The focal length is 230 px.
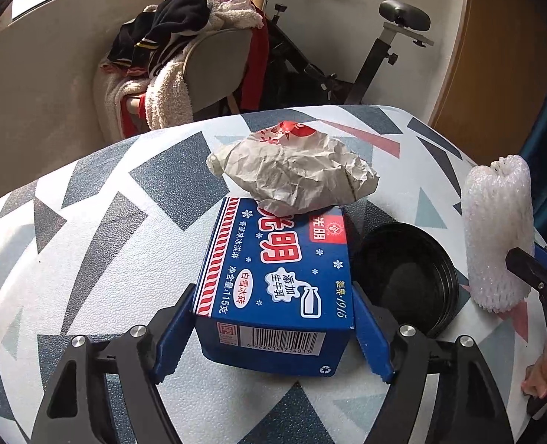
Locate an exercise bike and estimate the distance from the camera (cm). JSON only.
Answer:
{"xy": [383, 52], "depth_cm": 61.0}

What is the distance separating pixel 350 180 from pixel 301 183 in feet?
0.118

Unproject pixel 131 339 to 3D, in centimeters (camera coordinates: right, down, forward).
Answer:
(-5.2, 4.3, 6.4)

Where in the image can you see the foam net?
(497,234)

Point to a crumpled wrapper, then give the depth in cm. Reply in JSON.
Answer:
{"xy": [296, 175], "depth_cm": 12.8}

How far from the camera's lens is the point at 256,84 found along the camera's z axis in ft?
2.372

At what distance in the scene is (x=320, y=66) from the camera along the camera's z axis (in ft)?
3.242

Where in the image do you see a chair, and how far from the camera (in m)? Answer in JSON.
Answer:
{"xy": [213, 74], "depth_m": 0.547}

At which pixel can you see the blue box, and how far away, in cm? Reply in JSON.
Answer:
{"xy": [277, 273], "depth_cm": 11.2}

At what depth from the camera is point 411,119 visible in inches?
14.99

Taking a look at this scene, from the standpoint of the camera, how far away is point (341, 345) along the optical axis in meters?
0.094

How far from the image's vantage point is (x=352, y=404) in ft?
0.326

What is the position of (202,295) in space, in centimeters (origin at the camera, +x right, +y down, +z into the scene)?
(-3.4, 3.5, 10.1)

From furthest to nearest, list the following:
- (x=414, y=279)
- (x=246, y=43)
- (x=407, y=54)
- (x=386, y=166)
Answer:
(x=407, y=54), (x=246, y=43), (x=386, y=166), (x=414, y=279)

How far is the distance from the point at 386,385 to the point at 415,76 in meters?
1.154

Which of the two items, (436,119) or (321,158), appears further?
(436,119)

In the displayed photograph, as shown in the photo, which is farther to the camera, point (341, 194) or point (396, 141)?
point (396, 141)

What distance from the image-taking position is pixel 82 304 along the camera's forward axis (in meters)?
0.123

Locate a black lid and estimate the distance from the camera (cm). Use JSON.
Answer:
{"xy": [403, 273], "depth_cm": 15.8}

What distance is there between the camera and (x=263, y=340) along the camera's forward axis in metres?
0.096

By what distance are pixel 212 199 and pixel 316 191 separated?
0.344ft

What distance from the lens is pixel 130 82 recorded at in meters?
0.533

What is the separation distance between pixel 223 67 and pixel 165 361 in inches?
28.64
